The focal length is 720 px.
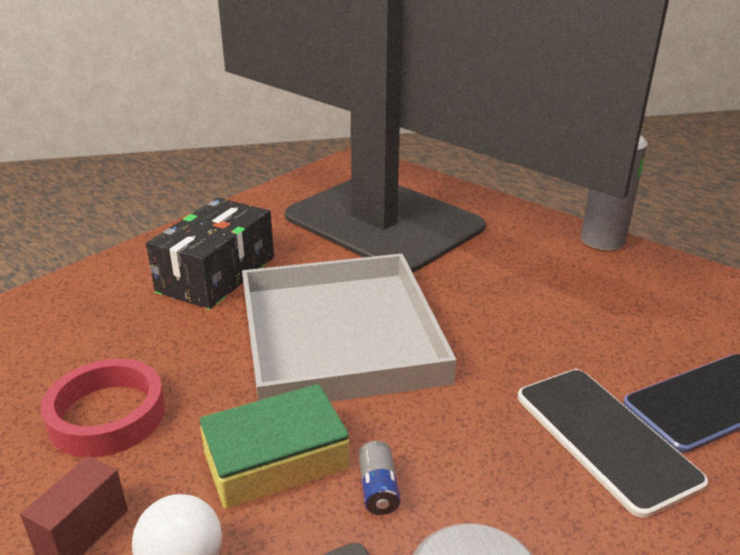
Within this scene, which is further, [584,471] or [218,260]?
[218,260]

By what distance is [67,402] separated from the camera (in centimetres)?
61.7

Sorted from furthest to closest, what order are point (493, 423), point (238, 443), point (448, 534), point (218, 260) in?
point (218, 260) → point (493, 423) → point (238, 443) → point (448, 534)

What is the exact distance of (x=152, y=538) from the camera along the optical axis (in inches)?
17.59

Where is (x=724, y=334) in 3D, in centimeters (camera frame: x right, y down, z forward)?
(35.4, 5.7, 71.5)

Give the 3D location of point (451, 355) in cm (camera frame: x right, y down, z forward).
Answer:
(7.3, 7.0, 63.8)

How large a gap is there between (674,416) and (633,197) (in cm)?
30.6

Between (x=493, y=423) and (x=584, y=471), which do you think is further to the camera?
(x=493, y=423)

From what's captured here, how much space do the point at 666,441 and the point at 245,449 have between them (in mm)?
334

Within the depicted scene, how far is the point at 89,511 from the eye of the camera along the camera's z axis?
48.9cm

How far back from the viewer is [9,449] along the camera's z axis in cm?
57.9

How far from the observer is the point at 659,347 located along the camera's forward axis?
0.697 m

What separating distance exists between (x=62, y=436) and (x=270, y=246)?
33.2 centimetres

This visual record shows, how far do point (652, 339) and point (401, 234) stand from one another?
31.0 centimetres

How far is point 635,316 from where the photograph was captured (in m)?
0.741

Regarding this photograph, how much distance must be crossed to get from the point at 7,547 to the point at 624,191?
0.581 meters

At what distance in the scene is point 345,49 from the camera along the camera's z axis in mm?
841

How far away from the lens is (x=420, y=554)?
17.92 inches

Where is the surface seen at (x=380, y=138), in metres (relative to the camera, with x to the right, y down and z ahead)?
(0.012, -0.159, 0.820)

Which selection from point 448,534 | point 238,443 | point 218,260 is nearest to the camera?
point 448,534

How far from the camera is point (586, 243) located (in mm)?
861

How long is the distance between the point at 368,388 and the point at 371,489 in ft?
0.417
